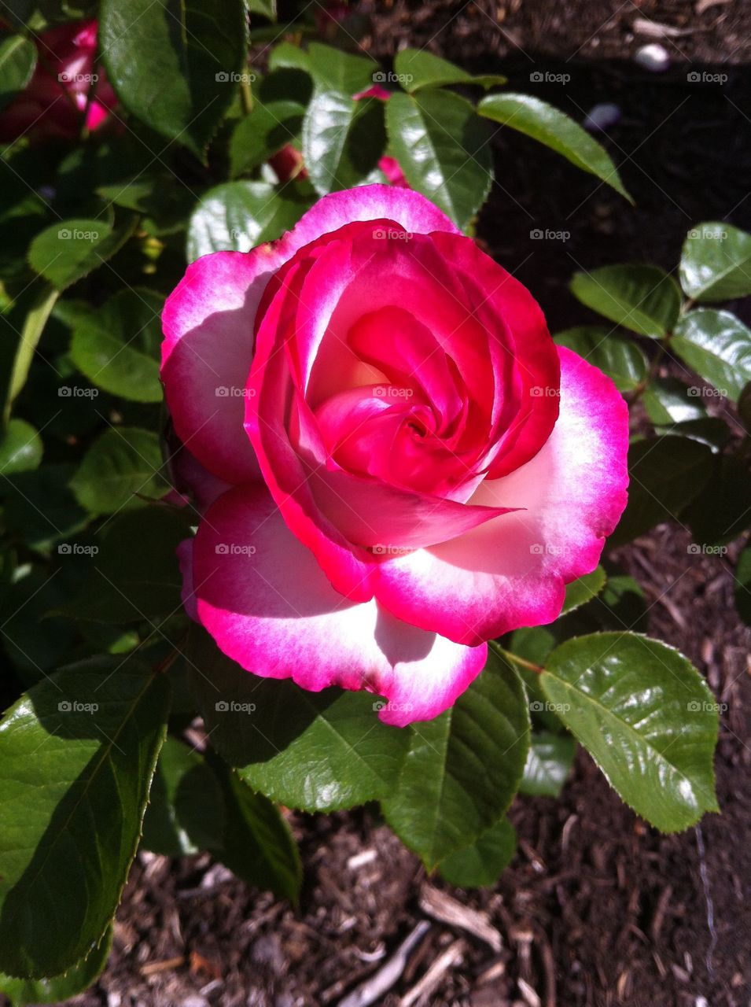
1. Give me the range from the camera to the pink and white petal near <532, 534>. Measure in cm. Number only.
23.4
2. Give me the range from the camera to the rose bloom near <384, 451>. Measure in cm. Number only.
21.7
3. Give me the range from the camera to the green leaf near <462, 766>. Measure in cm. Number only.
30.0
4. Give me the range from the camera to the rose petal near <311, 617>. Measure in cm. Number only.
22.8
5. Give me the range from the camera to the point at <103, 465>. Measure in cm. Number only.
38.3
